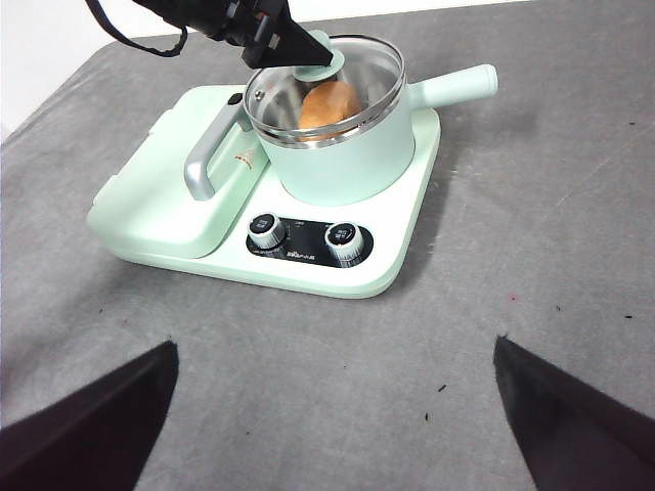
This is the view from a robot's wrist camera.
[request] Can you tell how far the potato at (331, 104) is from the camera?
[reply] 43.6 cm.
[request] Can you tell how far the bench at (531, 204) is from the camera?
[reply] 47.6 cm.
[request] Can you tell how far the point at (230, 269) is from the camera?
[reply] 45.8 cm.
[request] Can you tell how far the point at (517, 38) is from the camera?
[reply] 65.7 cm.
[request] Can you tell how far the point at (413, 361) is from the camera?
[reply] 40.5 cm.
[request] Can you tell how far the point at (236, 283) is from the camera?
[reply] 51.2 cm.
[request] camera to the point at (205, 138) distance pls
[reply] 47.6 cm.
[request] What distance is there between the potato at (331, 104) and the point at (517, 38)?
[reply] 37.8 cm.
